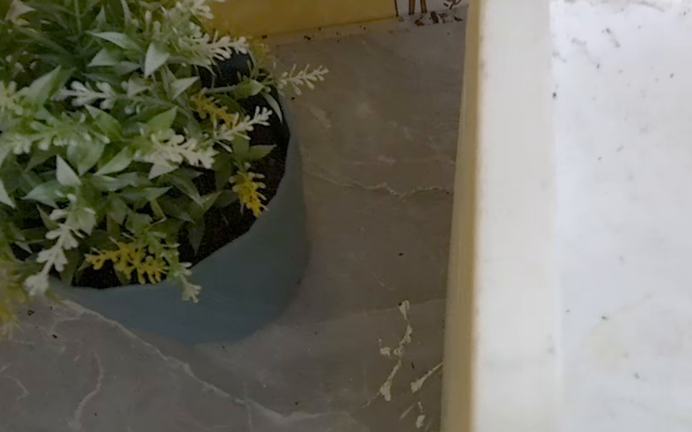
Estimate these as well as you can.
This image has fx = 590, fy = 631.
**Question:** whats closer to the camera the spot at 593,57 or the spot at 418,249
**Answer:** the spot at 593,57

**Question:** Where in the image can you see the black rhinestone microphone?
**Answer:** black rhinestone microphone not found

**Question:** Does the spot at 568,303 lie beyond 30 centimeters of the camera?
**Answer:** no

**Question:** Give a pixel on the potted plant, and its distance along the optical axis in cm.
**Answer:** 62,122, 21.9 centimeters

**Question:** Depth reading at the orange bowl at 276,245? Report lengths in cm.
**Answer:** no orange bowl visible

